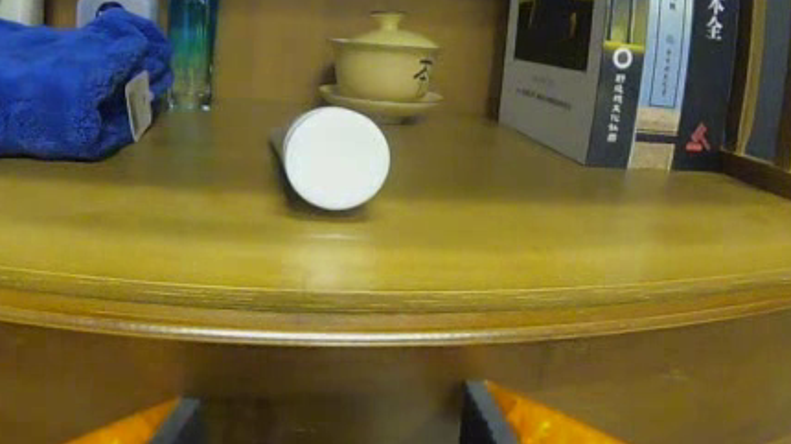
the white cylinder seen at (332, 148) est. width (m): 0.04
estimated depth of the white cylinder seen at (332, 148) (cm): 22
